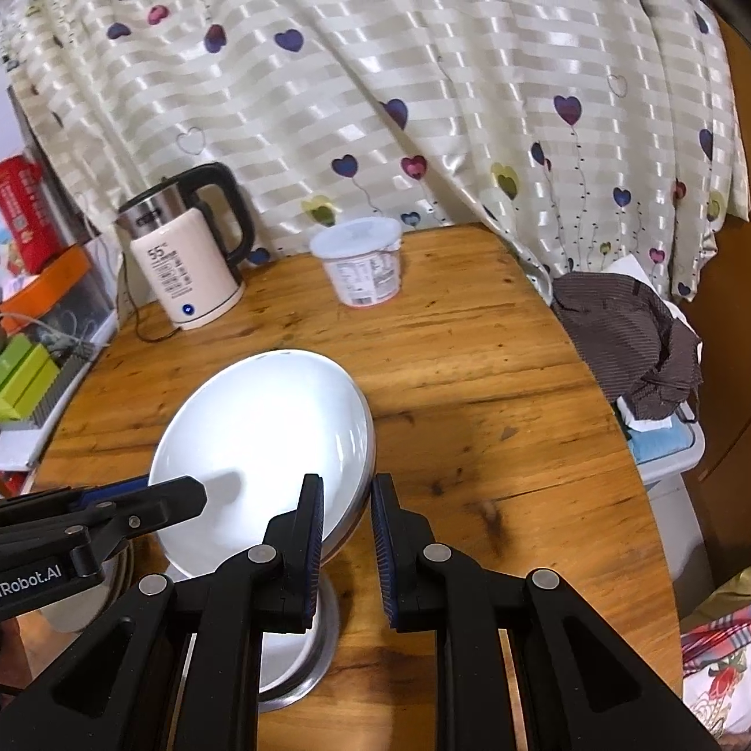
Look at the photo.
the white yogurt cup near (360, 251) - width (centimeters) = 9
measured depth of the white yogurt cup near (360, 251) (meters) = 0.38
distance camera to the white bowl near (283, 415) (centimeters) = 18
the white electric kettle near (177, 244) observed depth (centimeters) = 45
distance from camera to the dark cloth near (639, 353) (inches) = 18
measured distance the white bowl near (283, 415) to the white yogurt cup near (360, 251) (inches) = 10
